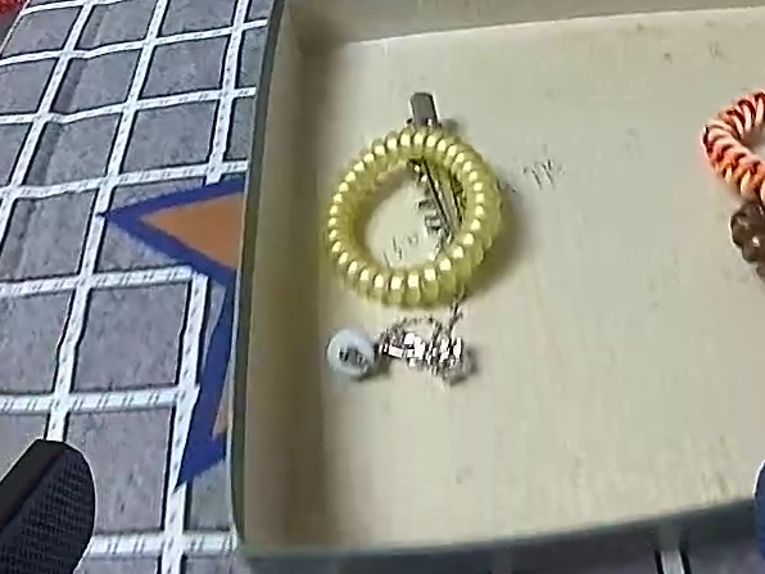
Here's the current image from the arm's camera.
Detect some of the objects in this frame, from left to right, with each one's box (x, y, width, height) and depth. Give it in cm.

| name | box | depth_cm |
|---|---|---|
| yellow coil hair tie | [323, 126, 180, 182] | 20.9 |
| silver charm | [376, 308, 99, 77] | 20.4 |

